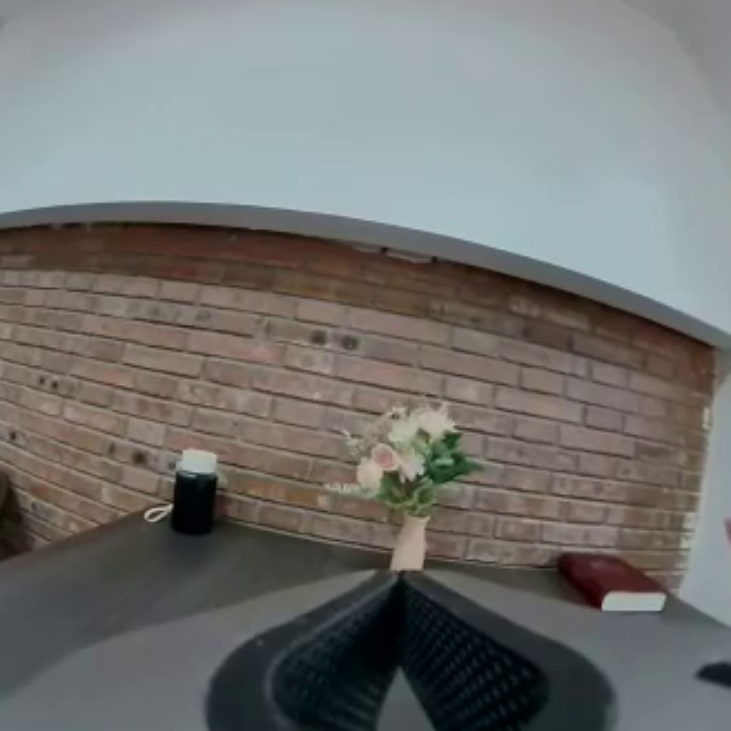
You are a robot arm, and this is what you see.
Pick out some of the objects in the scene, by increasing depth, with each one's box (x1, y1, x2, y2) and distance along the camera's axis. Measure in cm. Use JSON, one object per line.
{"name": "dark red book", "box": [557, 553, 666, 613], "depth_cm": 54.4}
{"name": "flower vase", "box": [390, 515, 428, 571], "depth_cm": 57.2}
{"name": "black bottle", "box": [169, 450, 218, 535], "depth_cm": 57.7}

